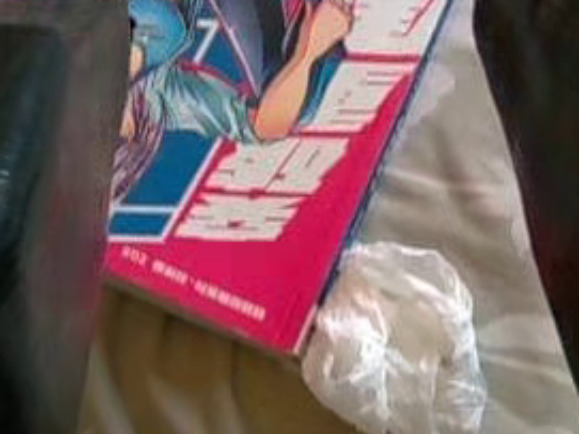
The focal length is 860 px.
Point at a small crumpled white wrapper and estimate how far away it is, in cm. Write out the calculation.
Pixel: (394, 341)
Edge pixels: (314, 322), (478, 361)
Span in the image = sqrt((478 - 314)^2 + (361 - 322)^2) = 169 px
Actual span ≈ 4.7 cm
Distance = focal length * actual span / span in the image = 860 * 4.7 / 169 = 23.9 cm
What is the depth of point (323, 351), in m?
0.240
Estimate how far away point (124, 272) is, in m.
0.259
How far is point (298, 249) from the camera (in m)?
0.265
